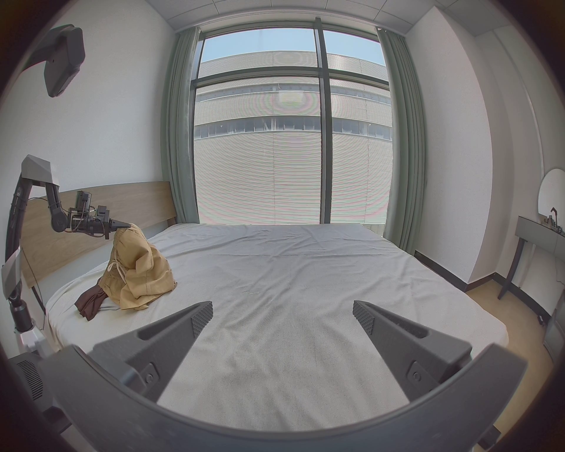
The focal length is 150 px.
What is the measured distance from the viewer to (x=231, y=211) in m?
1.58

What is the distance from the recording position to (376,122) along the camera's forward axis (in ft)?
4.11

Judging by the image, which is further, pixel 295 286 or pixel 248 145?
pixel 248 145

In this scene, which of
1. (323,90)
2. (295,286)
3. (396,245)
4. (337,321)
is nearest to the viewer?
(337,321)

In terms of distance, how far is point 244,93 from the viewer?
1.28 m

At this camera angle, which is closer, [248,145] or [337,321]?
[337,321]

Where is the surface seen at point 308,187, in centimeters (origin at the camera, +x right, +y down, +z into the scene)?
(26.9, -40.6, 154.4)

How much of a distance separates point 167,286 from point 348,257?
0.87 m

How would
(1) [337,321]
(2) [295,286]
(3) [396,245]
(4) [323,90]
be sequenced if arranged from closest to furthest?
(1) [337,321] < (2) [295,286] < (4) [323,90] < (3) [396,245]

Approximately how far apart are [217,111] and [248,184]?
90.4cm

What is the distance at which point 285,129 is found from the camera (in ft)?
4.57

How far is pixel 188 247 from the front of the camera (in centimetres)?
90.6

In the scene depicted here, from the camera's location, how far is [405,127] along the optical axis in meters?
1.11

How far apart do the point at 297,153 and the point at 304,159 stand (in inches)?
3.50

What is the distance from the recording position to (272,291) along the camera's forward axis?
0.54 m

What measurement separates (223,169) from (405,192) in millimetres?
1906

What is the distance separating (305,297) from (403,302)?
35.8 centimetres

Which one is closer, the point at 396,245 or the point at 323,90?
the point at 323,90

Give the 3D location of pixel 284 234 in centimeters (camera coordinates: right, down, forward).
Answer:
(1.4, 6.3, 116.8)

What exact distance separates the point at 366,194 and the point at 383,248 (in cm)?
77.5

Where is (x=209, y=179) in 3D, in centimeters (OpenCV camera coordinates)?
(-78.2, -50.1, 150.1)

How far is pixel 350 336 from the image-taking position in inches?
12.93

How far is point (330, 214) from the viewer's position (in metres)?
1.48
